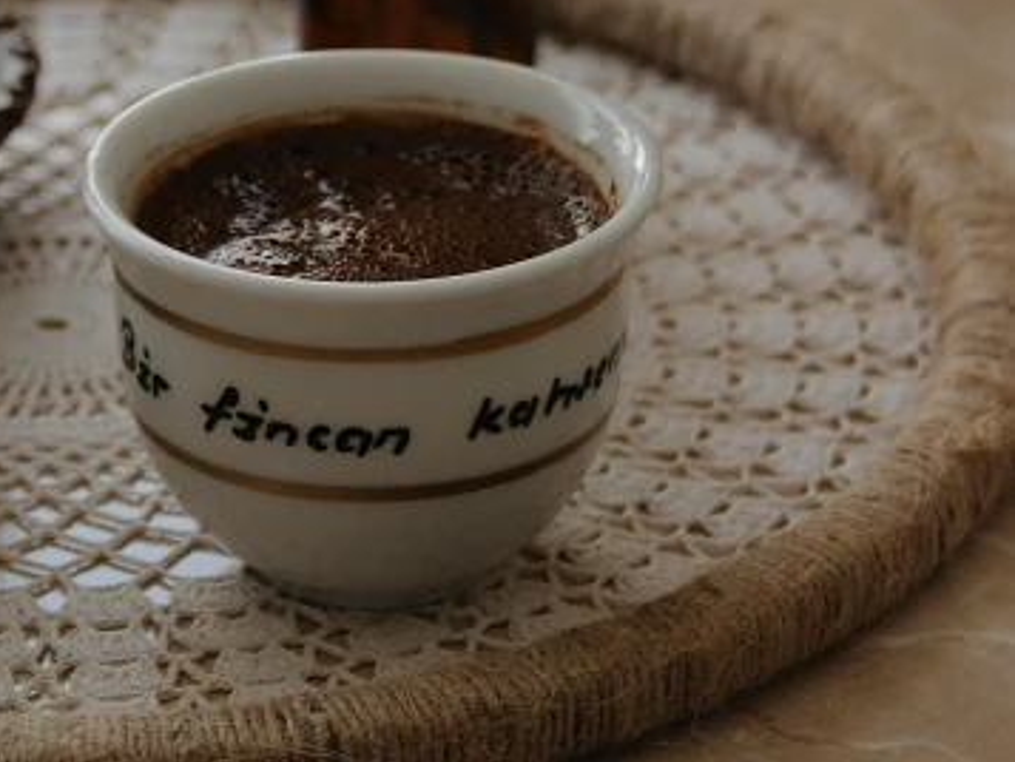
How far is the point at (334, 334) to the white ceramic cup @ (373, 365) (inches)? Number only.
0.3
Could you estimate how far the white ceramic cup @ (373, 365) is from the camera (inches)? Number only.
23.9
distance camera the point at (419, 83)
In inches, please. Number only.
26.2
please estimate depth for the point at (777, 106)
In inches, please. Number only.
29.9
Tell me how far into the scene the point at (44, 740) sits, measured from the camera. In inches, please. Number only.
23.4
